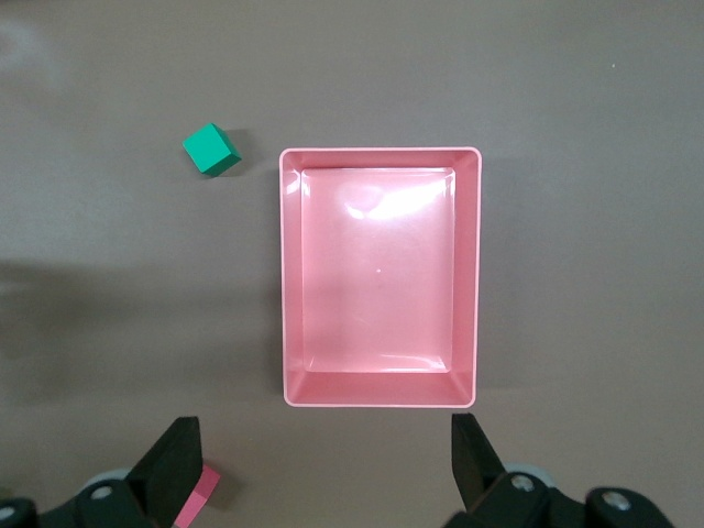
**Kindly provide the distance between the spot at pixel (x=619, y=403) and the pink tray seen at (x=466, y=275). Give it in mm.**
320

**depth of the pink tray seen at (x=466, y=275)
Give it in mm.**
551

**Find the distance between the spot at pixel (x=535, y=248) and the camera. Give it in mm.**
606

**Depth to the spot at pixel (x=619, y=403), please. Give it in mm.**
623

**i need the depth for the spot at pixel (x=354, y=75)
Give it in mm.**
591

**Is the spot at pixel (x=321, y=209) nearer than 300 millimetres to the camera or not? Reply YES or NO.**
NO

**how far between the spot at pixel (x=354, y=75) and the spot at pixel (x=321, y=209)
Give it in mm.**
192

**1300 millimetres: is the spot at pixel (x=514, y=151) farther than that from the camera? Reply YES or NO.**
NO

